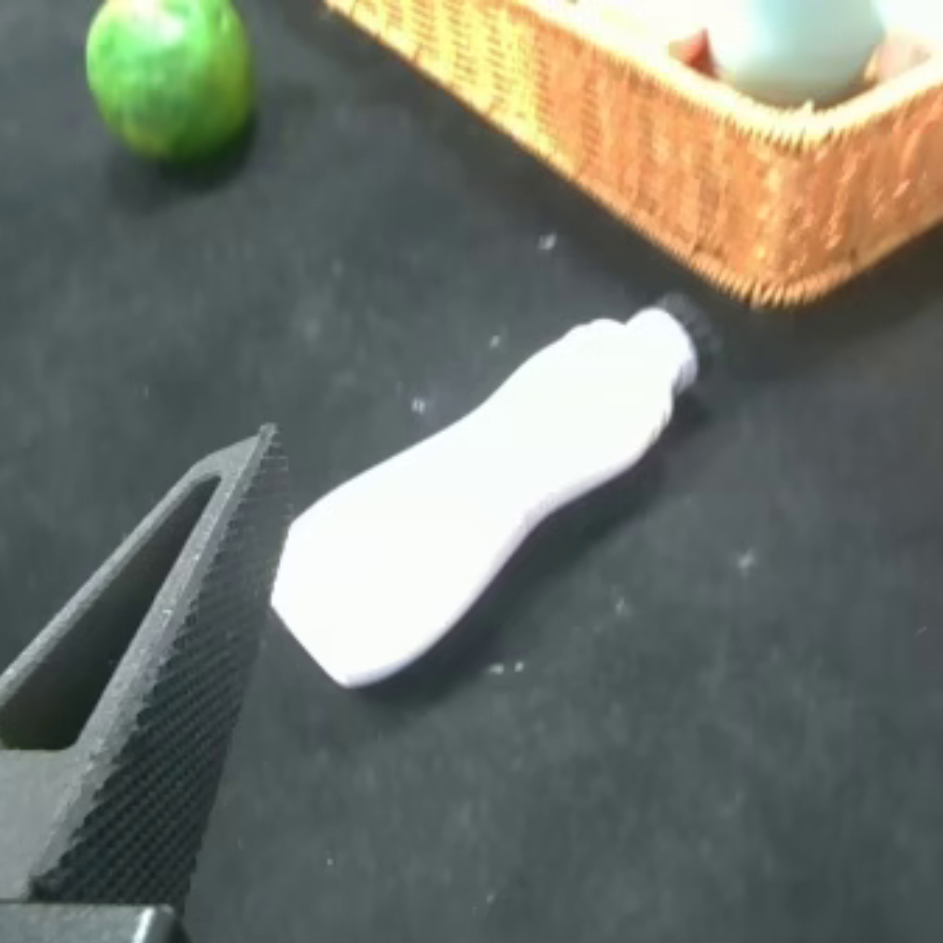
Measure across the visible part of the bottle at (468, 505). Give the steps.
True size: about 14.1 cm
Edges: (295, 635), (689, 339)
Size in the image = sqrt((689 - 295)^2 + (635 - 339)^2) = 493 px
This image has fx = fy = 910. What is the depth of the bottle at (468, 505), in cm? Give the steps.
Distance = focal length * true size / size in the image = 910 * 14.1 / 493 = 26.0 cm
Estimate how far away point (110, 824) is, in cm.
7.7
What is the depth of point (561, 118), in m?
0.35
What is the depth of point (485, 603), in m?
0.25
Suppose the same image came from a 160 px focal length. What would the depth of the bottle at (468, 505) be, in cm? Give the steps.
Distance = focal length * true size / size in the image = 160 * 14.1 / 493 = 4.6 cm
